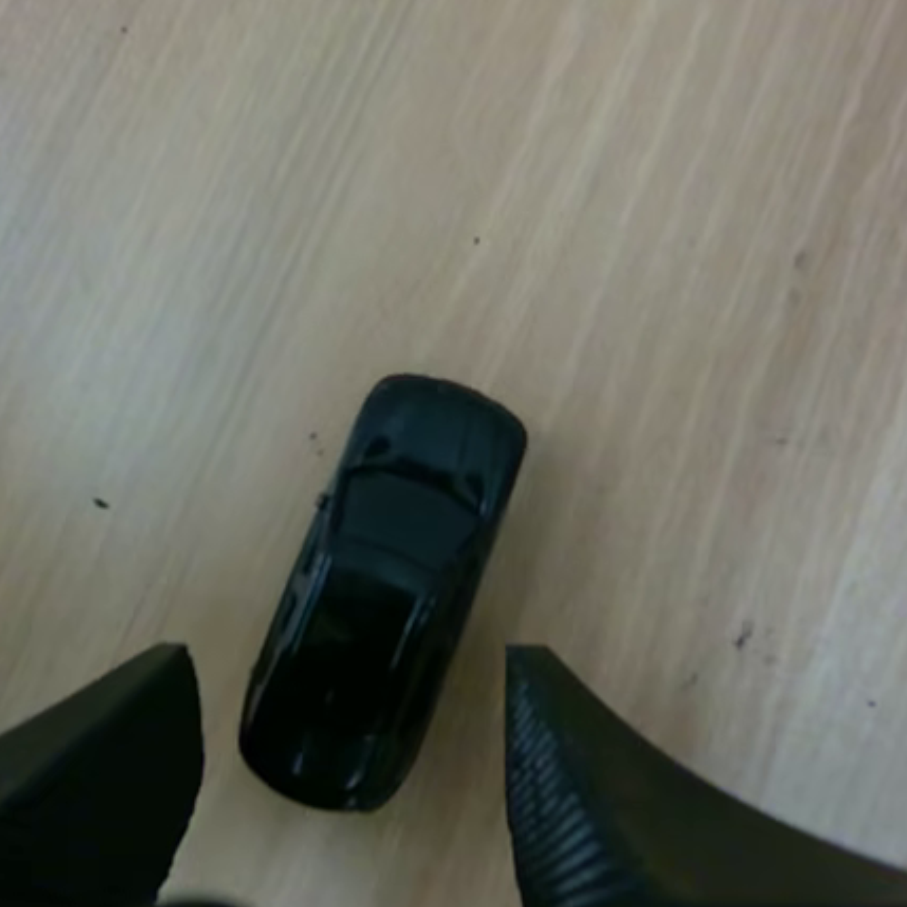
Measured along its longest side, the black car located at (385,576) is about 0.067 m.
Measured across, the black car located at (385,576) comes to 0.027 m.
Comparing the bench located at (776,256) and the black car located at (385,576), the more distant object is the bench.
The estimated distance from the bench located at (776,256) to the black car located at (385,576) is 0.088 m.
